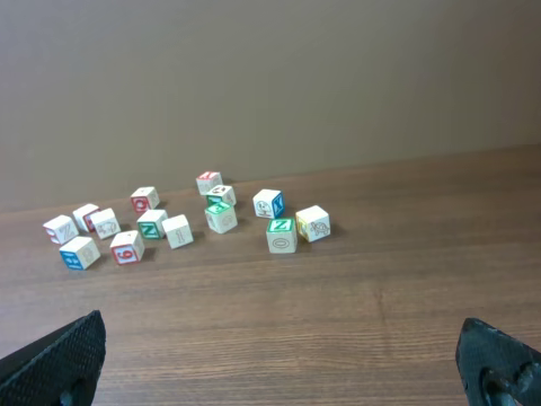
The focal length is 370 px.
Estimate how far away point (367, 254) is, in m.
0.410
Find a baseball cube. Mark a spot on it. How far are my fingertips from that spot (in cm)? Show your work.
Where the fingertips would meet: at (280, 336), depth ≈ 9.5 cm
Baseball cube: at (125, 247), depth ≈ 45.4 cm
Forward = object depth − fingertip depth = 45.4 − 9.5 = 35.9 cm
Right of the fingertips ≈ -19.4 cm
Down from the fingertips ≈ 2.2 cm
Straight-line distance = √(forward² + right² + down²) = √(35.9² + (-19.4)² + 2.2²) = 40.9 cm
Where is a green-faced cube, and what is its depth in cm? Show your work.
Pixel: (221, 218)
Opposite edges: (216, 203), (226, 232)
Span in pixels = √((226 − 216)² + (232 − 203)²) = 31 px
True span ≈ 4.1 cm
Depth = focal length × true span ÷ span in pixels = 370 × 4.1 ÷ 31 = 48.9 cm
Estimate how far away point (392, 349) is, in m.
0.296
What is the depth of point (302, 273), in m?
0.397
